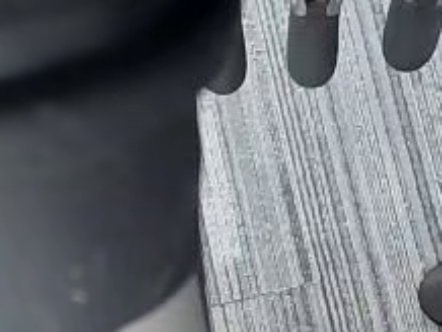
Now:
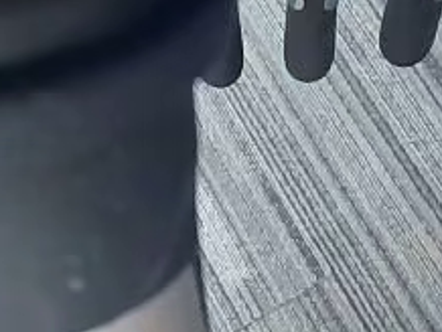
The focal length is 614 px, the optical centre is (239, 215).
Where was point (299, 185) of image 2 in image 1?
[315, 186]
